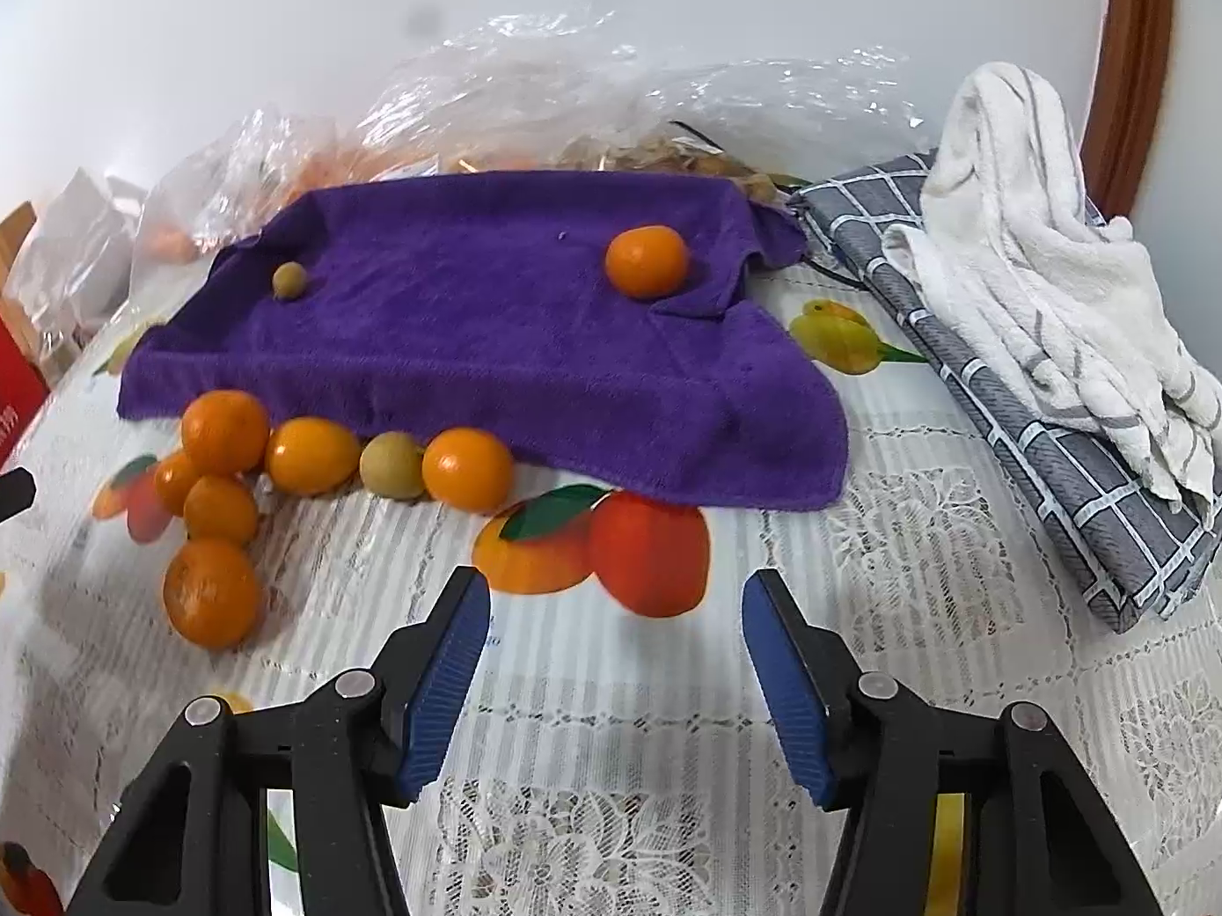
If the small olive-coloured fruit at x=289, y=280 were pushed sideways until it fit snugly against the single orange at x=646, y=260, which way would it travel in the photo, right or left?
right

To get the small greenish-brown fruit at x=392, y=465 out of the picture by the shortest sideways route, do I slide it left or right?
left

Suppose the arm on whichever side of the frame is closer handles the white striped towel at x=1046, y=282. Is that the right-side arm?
yes

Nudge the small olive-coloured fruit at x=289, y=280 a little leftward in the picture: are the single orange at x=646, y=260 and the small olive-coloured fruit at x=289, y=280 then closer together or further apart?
further apart

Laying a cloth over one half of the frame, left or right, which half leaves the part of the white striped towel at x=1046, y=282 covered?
right

